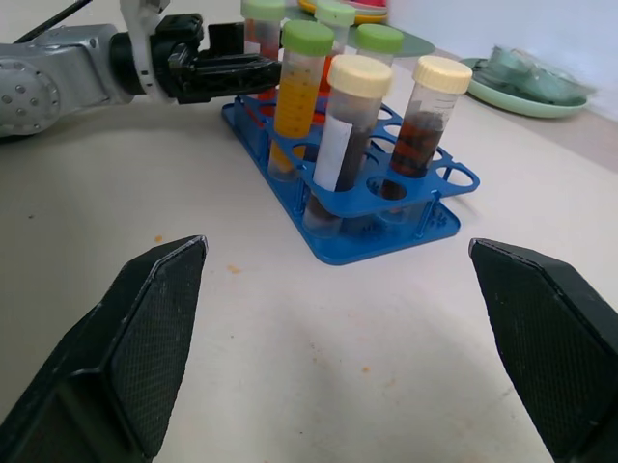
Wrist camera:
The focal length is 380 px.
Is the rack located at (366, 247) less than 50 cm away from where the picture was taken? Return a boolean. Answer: True
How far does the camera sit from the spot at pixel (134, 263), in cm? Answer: 7.3 cm
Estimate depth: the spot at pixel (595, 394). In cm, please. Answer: 6.0 cm
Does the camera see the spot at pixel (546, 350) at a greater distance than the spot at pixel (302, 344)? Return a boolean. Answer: False
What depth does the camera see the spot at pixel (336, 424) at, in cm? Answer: 17.1 cm
